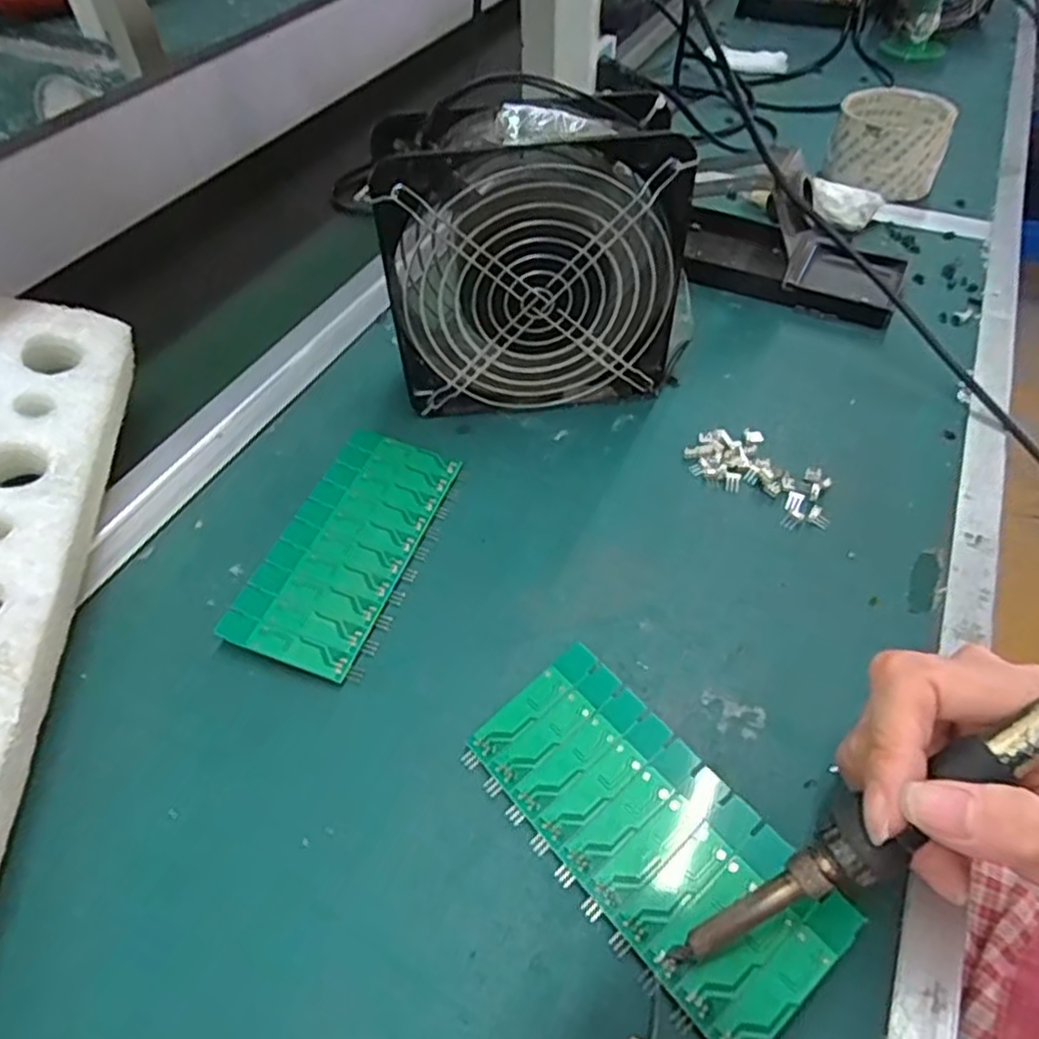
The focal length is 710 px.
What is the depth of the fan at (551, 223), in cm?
37.7
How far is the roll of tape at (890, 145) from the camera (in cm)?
56.5
